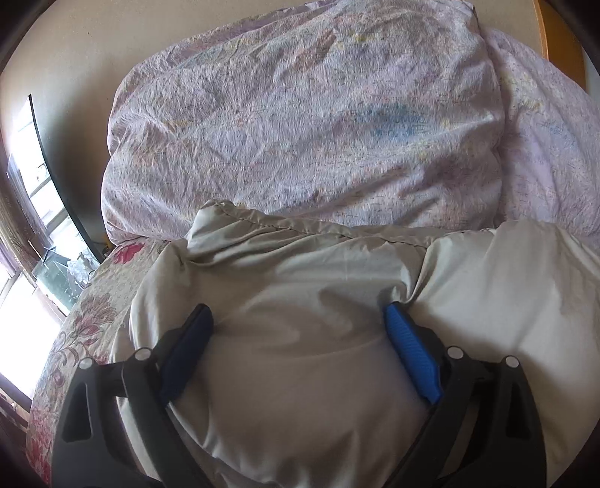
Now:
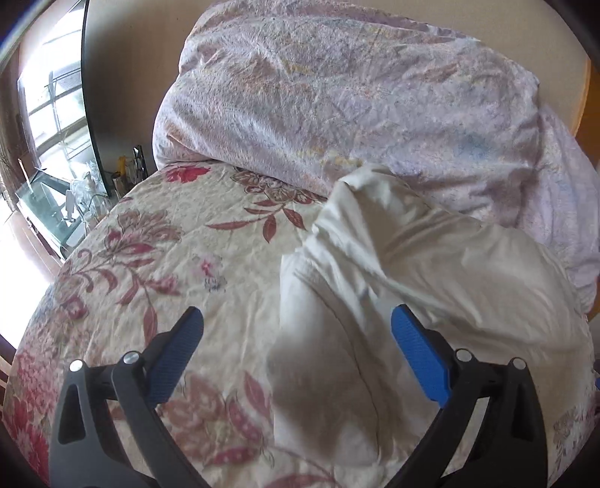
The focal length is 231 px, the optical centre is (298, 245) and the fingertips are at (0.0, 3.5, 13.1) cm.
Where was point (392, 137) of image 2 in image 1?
[277, 160]
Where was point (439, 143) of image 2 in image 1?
[341, 141]
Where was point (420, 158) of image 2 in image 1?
[317, 172]
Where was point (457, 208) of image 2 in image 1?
[387, 221]
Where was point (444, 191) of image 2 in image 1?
[364, 202]
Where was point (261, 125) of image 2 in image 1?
[156, 198]
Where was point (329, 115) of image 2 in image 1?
[209, 163]
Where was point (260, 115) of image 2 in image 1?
[154, 188]
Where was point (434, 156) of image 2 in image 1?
[338, 161]
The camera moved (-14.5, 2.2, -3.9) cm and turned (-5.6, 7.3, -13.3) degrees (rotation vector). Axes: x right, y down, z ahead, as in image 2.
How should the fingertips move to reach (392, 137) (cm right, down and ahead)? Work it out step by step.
In image 1: (277, 160)
Lens distortion: too large to triangulate
Estimated depth ≈ 25.1 cm
Right of the camera ≈ 11.7 cm
Down from the camera ≈ -13.5 cm
From the fingertips = (right, down, depth) - fingertips = (11.7, -13.5, 25.1) - (0.0, 3.5, 13.1) = (11.7, -17.0, 12.0) cm
Is that point where the fingertips would close? no
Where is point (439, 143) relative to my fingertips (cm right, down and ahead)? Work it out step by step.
In image 1: (341, 141)
Lens distortion: too large to triangulate
Estimated depth ≈ 23.7 cm
Right of the camera ≈ 18.1 cm
Down from the camera ≈ -13.1 cm
From the fingertips = (right, down, depth) - fingertips = (18.1, -13.1, 23.7) - (0.0, 3.5, 13.1) = (18.1, -16.6, 10.6) cm
Is that point where the fingertips would close? no
